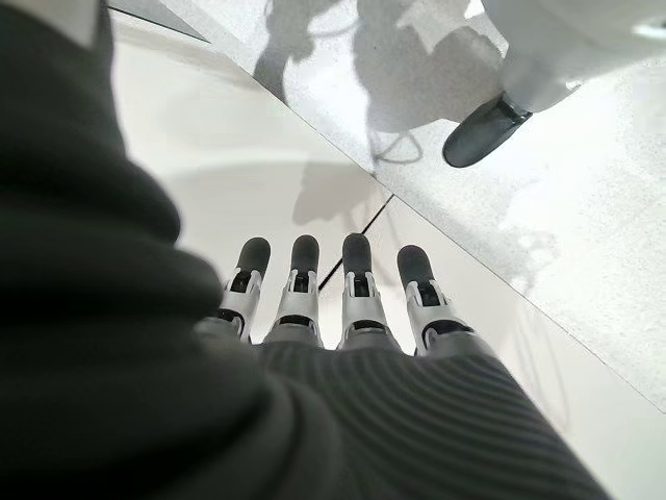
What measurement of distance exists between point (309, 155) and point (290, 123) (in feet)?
0.304

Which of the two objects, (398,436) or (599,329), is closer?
(398,436)

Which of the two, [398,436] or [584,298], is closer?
[398,436]

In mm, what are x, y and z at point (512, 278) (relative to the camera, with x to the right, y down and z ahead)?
(362, 45, 551)

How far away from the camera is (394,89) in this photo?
508mm

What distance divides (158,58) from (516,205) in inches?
22.06

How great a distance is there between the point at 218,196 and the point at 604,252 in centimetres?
60.2

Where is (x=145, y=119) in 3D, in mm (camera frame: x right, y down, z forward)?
(-126, -104, 243)

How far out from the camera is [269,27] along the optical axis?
53.4cm

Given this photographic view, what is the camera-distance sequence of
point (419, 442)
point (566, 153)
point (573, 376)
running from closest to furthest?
point (419, 442) → point (573, 376) → point (566, 153)

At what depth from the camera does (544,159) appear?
0.486 metres

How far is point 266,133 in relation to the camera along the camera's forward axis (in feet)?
1.218

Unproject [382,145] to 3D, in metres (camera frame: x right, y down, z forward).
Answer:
(0.132, -0.189, 0.548)

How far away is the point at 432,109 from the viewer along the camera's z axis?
507 millimetres

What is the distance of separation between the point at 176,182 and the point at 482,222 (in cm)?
51.5

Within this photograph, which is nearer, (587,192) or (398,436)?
(398,436)

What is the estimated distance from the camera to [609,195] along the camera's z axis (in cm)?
47.0

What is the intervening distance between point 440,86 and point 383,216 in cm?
26.3

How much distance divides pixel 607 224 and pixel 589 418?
0.342 meters

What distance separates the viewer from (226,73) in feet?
1.532

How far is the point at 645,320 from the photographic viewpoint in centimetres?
49.2

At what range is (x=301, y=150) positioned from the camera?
15.59 inches

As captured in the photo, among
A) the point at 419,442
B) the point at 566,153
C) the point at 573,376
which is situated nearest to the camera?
the point at 419,442
